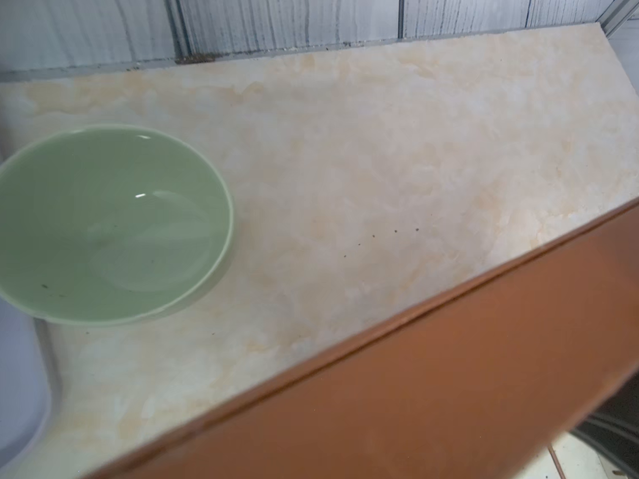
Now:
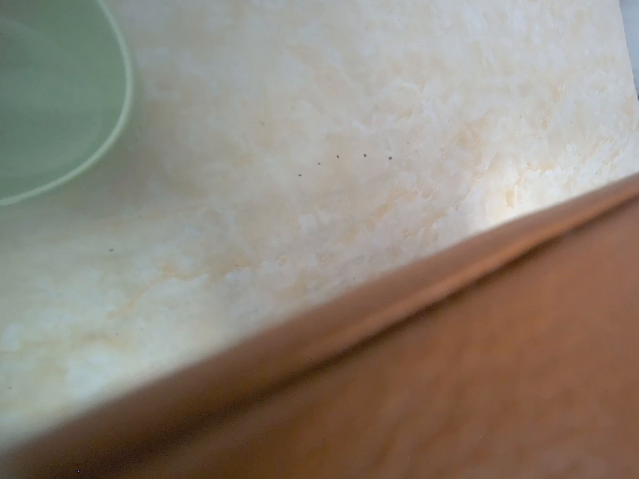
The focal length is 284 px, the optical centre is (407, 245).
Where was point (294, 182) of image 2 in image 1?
[341, 263]
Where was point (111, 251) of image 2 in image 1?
[214, 334]
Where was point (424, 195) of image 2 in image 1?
[451, 256]
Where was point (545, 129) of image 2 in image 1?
[561, 178]
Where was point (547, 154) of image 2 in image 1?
[568, 200]
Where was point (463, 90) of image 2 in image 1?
[475, 161]
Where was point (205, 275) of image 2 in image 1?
[277, 347]
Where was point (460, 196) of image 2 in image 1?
[485, 252]
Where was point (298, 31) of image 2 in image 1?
[337, 148]
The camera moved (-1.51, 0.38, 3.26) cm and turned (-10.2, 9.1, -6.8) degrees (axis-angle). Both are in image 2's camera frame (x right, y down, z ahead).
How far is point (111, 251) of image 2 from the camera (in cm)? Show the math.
Same point in image 1: (214, 334)
Lens distortion: small
With the camera's turn undone = (214, 334) rotated by (10.2, -9.1, 6.8) degrees = (141, 261)
Shift in x = 141 − 111 = 30 px
Pixels from centre = 141 − 407 = -266 px
Depth = (focal length × move right − pixels from centre × move ahead) ÷ shift = (284 × (-1.51) − (-266) × 3.26) ÷ 30 = (-428.84 − (-867.16)) ÷ 30 = 438.32 ÷ 30 = 14.6 cm
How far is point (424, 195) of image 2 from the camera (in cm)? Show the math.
Same point in image 1: (451, 256)
Lens distortion: small
With the camera's turn undone = (451, 256) rotated by (10.2, -9.1, 6.8) degrees = (407, 208)
Shift in x = 407 − 424 = -17 px
Pixels from centre = 407 − 407 = 0 px
Depth = (focal length × move right − pixels from centre × move ahead) ÷ shift = (284 × (-1.51) − 0 × 3.26) ÷ (-17) = (-428.84 − 0) ÷ (-17) = -428.84 ÷ (-17) = 25.2 cm
